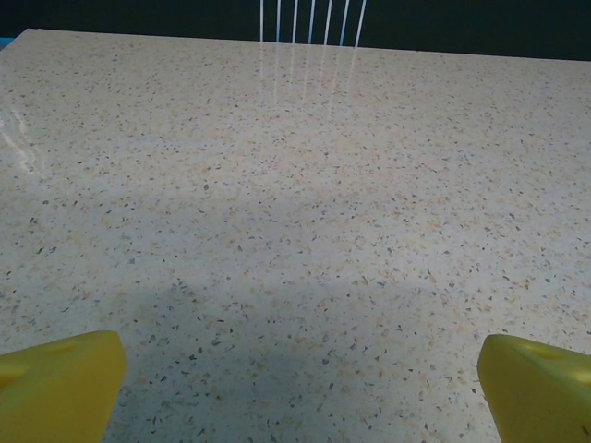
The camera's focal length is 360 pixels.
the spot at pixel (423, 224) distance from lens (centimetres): 23.5
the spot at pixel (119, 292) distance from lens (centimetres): 18.6
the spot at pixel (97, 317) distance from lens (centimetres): 17.6
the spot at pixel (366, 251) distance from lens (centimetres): 21.7
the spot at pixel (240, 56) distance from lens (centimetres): 37.8
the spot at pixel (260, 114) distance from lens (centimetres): 30.7
